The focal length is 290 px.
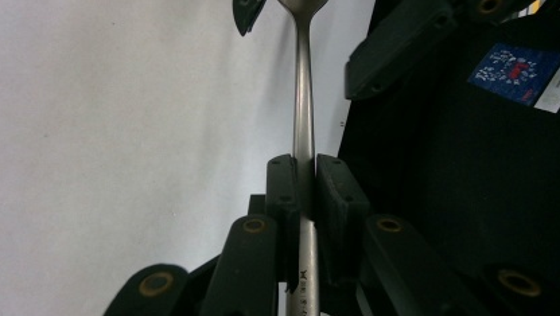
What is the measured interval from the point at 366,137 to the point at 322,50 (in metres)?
0.083

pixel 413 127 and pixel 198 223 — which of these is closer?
pixel 198 223

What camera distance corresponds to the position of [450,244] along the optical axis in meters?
0.193

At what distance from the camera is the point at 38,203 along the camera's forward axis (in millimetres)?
135

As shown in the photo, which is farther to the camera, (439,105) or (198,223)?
(439,105)

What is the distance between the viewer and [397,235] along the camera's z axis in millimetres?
62

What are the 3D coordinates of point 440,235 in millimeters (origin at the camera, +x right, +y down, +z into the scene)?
(109, 53, 197)

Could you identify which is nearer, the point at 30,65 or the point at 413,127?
the point at 30,65

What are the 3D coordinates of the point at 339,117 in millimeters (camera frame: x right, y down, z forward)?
(35, -23, 170)

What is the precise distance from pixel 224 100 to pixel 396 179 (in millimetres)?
148

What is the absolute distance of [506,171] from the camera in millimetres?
188

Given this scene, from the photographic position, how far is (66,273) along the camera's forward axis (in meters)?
0.136

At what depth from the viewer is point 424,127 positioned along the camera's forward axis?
0.223 m

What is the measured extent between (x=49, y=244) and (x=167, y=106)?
0.084 metres

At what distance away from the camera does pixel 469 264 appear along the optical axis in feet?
0.606

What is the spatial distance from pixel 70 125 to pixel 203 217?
7.7 cm

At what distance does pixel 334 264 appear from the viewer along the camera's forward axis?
0.237 feet

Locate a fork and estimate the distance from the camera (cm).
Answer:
[302, 98], 9.2 cm
